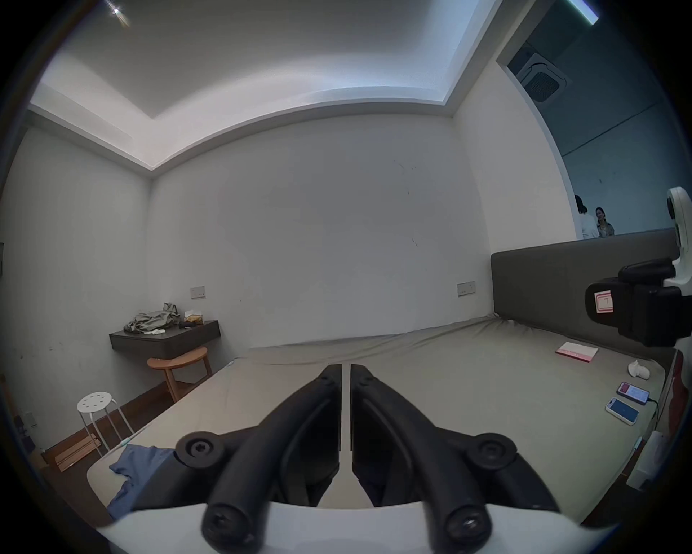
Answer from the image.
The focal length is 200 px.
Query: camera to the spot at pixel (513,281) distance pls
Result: 1.14 m
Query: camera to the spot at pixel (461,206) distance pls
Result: 1.43 m
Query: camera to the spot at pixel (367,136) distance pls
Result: 1.44 m
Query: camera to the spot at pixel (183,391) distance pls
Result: 1.33 m
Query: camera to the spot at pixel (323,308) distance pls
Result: 1.44 m
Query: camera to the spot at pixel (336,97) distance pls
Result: 1.34 m
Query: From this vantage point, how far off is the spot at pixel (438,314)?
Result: 1.44 m
